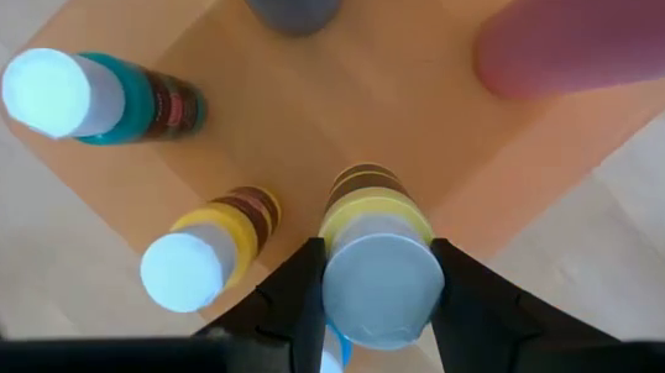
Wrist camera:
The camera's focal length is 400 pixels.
Could you tell me the width of the small teal bottle at (84, 96)? A rough figure will do. Answer in a sentence. -> The true width of the small teal bottle at (84, 96) is 3 centimeters.
Give me the range from the camera to the small teal bottle at (84, 96). A rough figure will do. Answer in a sentence. -> The z-distance from the camera to the small teal bottle at (84, 96) is 12 centimeters.
Compare the tall pink bottle at (606, 26) with the orange tray at (364, 92): which one is closer to the camera? Answer in a sentence. -> From the camera's viewpoint, the closer of the tall pink bottle at (606, 26) and the orange tray at (364, 92) is the tall pink bottle.
